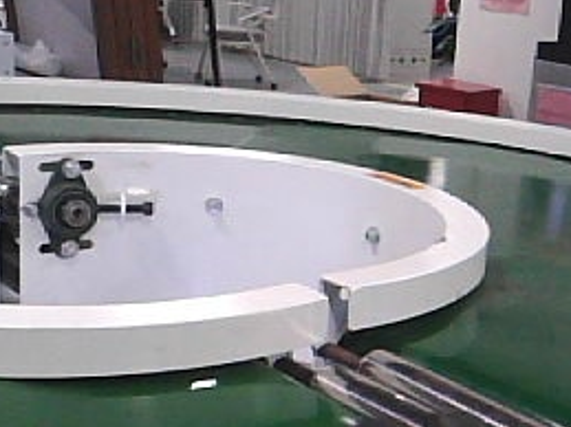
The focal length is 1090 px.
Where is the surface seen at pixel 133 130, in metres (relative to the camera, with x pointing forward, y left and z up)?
(1.579, 0.212, 0.117)

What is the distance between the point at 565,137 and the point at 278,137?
0.422 meters

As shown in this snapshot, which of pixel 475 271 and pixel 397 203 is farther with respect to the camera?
pixel 397 203

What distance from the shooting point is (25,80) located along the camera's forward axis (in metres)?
1.725

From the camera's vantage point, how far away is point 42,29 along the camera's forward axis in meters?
2.410

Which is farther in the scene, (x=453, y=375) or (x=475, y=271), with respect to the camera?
(x=475, y=271)

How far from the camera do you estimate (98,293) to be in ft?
4.026

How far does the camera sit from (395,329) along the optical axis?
802mm

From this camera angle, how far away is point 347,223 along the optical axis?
3.784 feet

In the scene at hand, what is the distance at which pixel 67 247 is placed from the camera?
1.198 m

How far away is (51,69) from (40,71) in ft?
0.105

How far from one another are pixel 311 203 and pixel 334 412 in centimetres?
55.2

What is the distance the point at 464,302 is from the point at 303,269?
0.340 m

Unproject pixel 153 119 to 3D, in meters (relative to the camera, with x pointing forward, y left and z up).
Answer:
(1.698, 0.198, 0.143)

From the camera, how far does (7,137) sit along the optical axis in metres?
1.470

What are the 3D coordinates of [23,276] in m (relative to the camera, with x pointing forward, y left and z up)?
(1.186, 0.271, -0.066)

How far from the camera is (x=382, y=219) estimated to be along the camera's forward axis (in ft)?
3.659

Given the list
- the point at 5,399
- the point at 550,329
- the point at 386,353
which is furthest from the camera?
the point at 550,329

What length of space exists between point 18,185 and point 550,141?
78.9 centimetres

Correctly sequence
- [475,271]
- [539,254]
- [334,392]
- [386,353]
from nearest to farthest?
[334,392] → [386,353] → [475,271] → [539,254]

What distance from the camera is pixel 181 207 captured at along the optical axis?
1224mm

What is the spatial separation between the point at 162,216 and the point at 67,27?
118.7 centimetres
